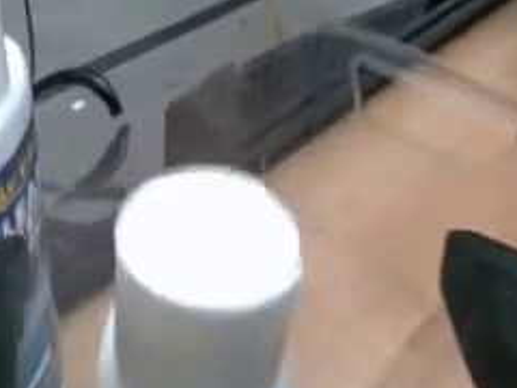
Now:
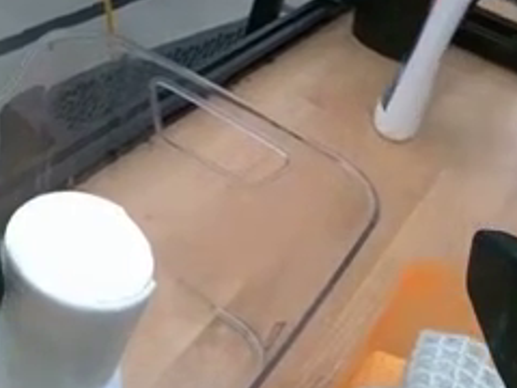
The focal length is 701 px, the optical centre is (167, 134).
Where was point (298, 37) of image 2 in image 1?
[493, 6]
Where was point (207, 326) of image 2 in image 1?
[417, 328]
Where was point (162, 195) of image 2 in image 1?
[362, 179]
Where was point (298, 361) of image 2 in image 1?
out of view
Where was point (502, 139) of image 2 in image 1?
out of view
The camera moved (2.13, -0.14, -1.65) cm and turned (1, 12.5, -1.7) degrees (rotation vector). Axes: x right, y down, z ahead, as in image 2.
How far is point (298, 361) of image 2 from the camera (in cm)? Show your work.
Match in image 1: out of view, so can't triangulate
Depth ≈ 33.7 cm
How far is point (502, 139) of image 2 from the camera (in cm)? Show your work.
Match in image 1: out of view, so can't triangulate
Depth ≈ 54.5 cm
